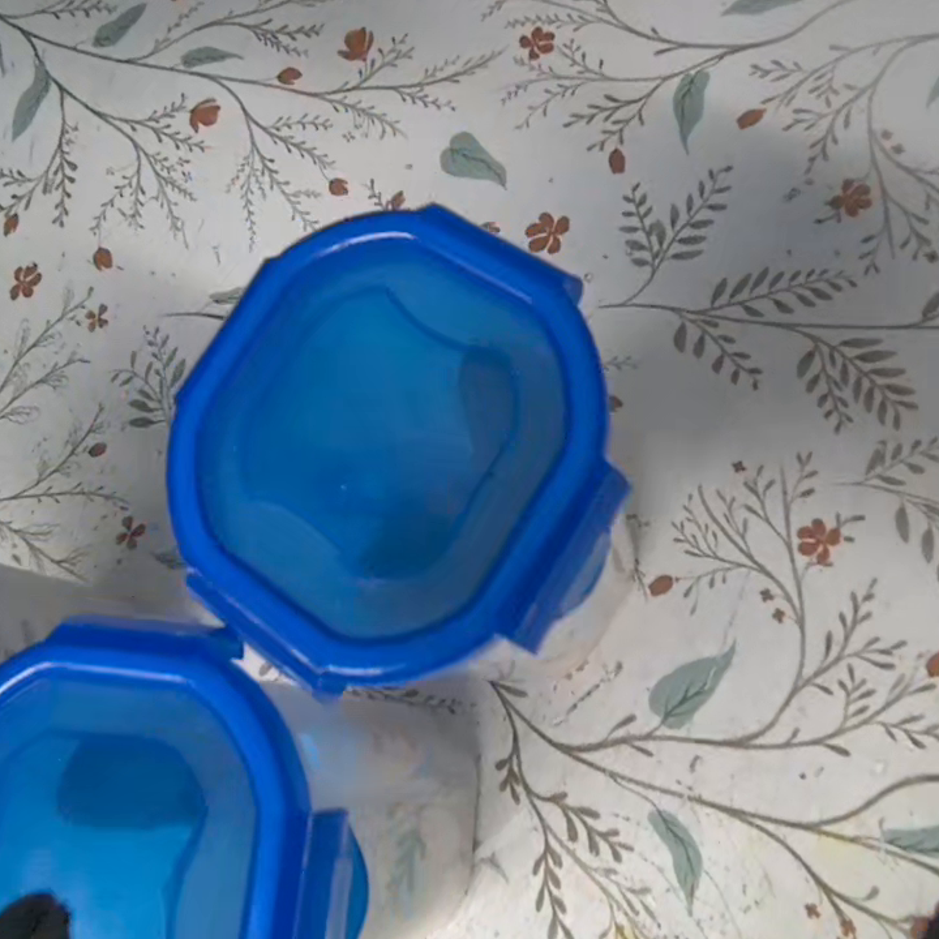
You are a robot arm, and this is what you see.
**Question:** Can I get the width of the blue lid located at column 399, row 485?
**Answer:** About 8.4 centimeters.

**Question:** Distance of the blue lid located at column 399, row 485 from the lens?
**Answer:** About 17.3 centimeters.

